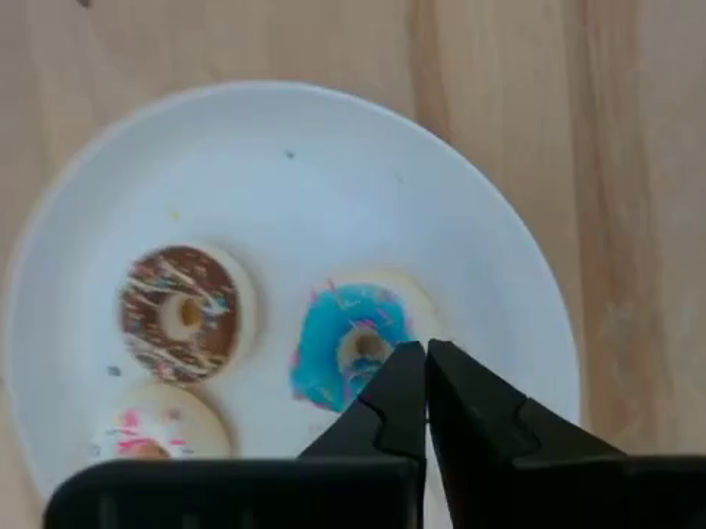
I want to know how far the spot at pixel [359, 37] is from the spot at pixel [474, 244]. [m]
0.078 m
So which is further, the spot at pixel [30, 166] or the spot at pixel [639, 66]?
The spot at pixel [30, 166]
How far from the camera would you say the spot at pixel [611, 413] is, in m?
0.154 m
